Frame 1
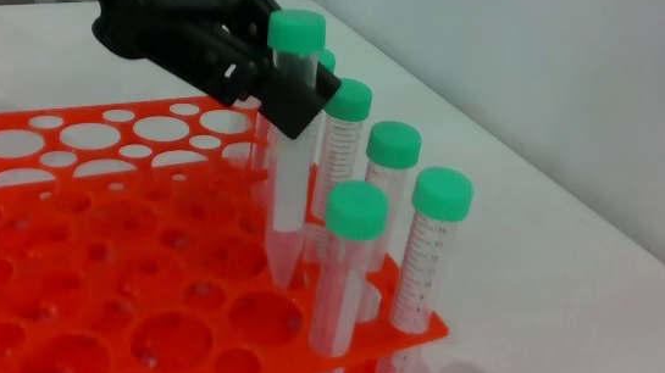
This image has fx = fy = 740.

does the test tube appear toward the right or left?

right

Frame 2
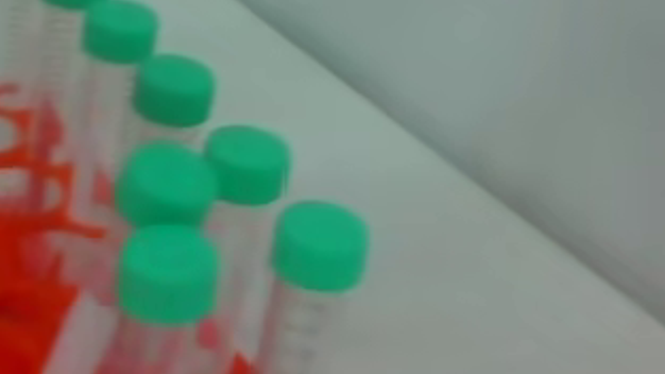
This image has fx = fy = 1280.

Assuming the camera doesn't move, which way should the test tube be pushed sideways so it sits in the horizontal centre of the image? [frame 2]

right

